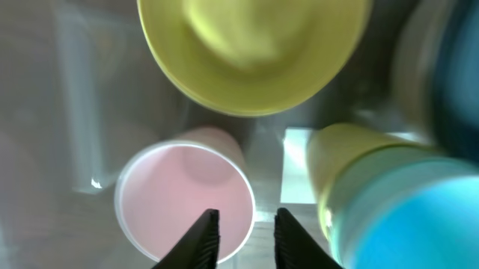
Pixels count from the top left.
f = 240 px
True or false: from the camera, it is false that the matte pink cup near (183, 178) is left of the yellow cup near (343, 142)?
(A) true
(B) false

B

If some code reports x(the matte pink cup near (183, 178)) < x(the yellow cup near (343, 142)) for this photo, which way across the image, left or right, does its x-axis run?
(A) left
(B) right

B

